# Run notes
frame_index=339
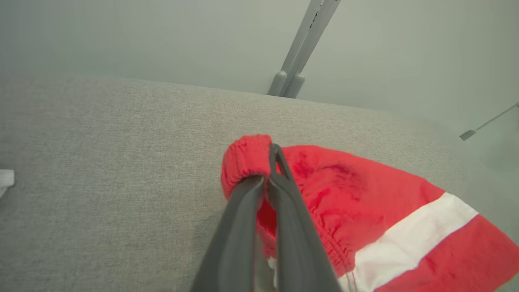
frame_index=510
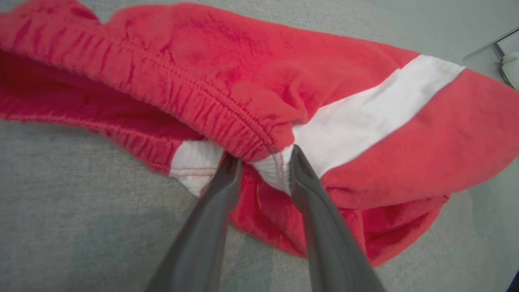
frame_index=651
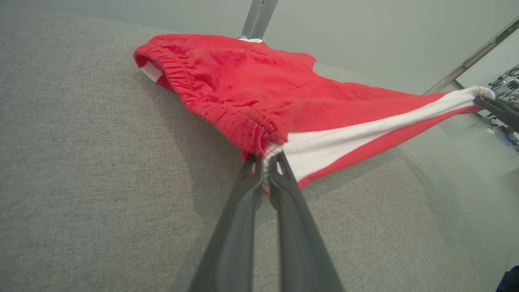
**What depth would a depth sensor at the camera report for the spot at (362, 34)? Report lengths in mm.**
770 millimetres

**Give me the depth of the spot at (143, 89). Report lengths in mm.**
190 millimetres

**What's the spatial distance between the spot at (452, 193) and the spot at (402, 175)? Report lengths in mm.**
138 millimetres

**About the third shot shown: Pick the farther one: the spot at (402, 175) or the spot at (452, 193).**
the spot at (452, 193)

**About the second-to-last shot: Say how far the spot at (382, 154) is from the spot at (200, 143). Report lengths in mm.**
96 millimetres

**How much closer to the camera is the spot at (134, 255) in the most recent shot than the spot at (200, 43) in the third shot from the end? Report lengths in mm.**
408 millimetres

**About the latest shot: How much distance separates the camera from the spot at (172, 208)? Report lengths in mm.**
140 millimetres

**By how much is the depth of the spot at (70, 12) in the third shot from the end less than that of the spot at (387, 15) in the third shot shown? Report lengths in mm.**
318 millimetres

